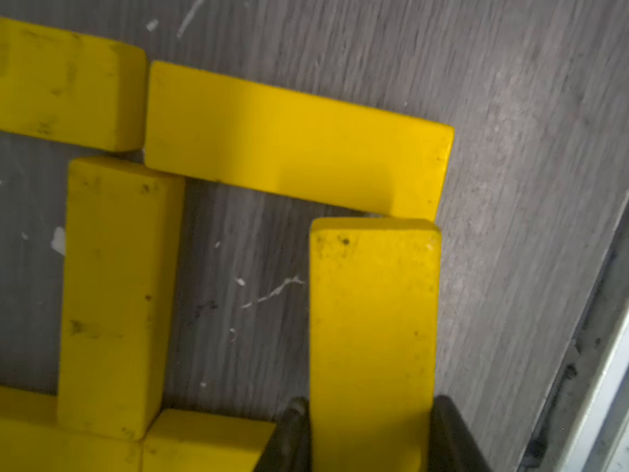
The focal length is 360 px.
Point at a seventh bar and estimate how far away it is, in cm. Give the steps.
Location: (371, 307)
Edges: (310, 383), (433, 383)
Span in pixels = 433 - 310 = 123 px
Physical span: about 2.6 cm
Distance = focal length * physical span / span in pixels = 360 * 2.6 / 123 = 7.6 cm
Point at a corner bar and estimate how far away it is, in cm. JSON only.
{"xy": [201, 464], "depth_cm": 12.9}
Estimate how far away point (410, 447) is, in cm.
7.8
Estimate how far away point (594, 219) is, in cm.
12.9
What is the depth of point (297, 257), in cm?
12.9
